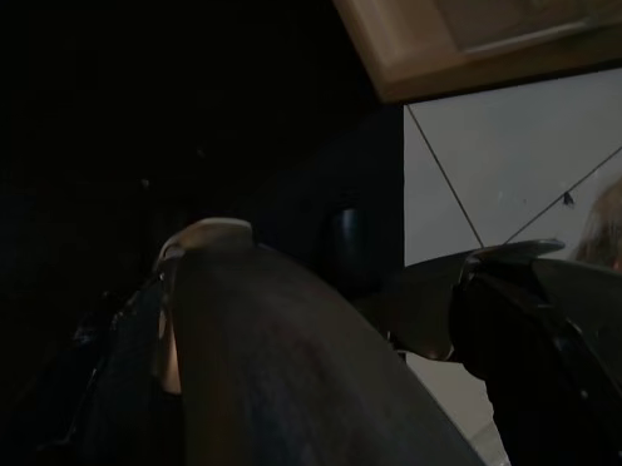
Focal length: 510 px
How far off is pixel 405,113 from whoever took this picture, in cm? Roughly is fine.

70 centimetres

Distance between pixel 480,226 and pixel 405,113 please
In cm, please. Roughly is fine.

21 centimetres

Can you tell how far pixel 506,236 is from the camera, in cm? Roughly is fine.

80 centimetres

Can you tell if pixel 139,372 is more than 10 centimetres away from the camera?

no

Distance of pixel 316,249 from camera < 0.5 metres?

no

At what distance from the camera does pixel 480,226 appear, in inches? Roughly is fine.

31 inches

